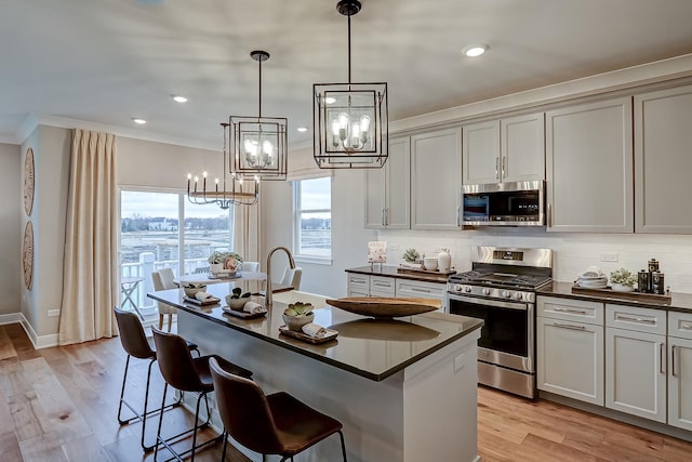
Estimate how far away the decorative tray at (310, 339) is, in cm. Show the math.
Endpoints: (279, 334), (337, 338)
Real size ~ 28.5 cm
Apparent size = sqrt((337 - 279)**2 + (338 - 334)**2) = 58 px
Focal length ~ 380 px
Distance = focal length * real size / apparent size = 380 * 28.5 / 58 = 186.7 cm
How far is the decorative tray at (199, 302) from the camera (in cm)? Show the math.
Endpoints: (182, 298), (220, 300)
Real size ~ 26.6 cm
Apparent size = sqrt((220 - 182)**2 + (300 - 298)**2) = 38 px
Distance = focal length * real size / apparent size = 380 * 26.6 / 38 = 266.0 cm
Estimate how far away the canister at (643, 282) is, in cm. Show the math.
Endpoints: (644, 269), (644, 293)
Real size ~ 18.7 cm
Apparent size = 293 - 269 = 24 px
Distance = focal length * real size / apparent size = 380 * 18.7 / 24 = 296.1 cm
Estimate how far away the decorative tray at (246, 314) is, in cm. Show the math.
Endpoints: (222, 311), (265, 316)
Real size ~ 25.8 cm
Apparent size = sqrt((265 - 222)**2 + (316 - 311)**2) = 43 px
Distance = focal length * real size / apparent size = 380 * 25.8 / 43 = 228.0 cm
